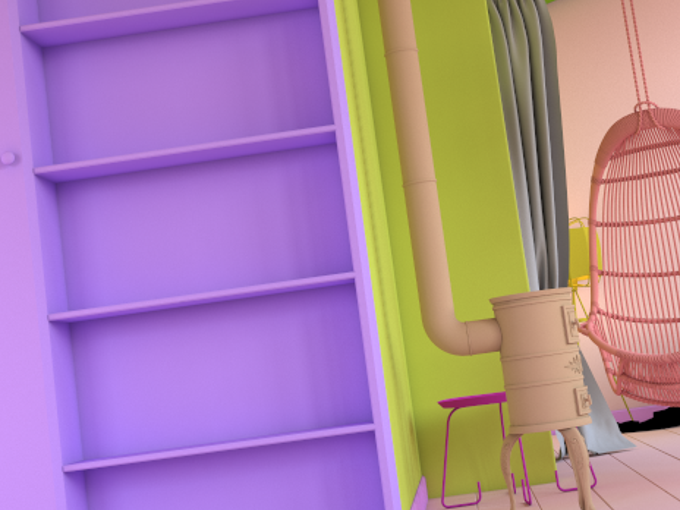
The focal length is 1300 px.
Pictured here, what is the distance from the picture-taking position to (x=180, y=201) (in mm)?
4366

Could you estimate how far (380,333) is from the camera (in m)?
4.47

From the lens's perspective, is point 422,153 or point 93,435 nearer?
point 93,435

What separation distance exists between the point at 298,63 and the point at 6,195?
1.04 meters

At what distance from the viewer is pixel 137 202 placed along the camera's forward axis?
14.4 ft

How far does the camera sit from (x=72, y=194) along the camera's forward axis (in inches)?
173

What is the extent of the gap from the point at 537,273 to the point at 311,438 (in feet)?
11.3

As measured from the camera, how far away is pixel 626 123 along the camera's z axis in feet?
18.9

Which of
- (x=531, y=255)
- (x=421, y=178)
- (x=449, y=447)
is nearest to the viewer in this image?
(x=421, y=178)

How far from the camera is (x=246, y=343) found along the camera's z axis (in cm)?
431

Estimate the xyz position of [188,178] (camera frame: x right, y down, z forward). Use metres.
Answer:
(-0.51, -0.26, 4.37)

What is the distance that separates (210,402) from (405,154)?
3.96ft

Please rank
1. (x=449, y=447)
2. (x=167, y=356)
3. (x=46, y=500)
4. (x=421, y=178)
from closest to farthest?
(x=46, y=500) → (x=167, y=356) → (x=421, y=178) → (x=449, y=447)

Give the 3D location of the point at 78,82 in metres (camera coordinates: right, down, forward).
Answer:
(-0.89, -0.59, 4.43)

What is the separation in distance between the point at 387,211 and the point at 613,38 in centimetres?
394

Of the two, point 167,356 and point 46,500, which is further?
point 167,356

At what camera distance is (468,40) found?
630cm

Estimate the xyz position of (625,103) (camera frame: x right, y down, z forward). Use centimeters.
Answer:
(210, -112, 945)

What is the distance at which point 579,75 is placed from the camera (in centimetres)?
950

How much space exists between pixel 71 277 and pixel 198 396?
0.59 m

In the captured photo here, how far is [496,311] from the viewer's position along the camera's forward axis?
187 inches

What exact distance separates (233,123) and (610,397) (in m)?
5.62

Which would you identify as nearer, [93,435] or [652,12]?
[93,435]
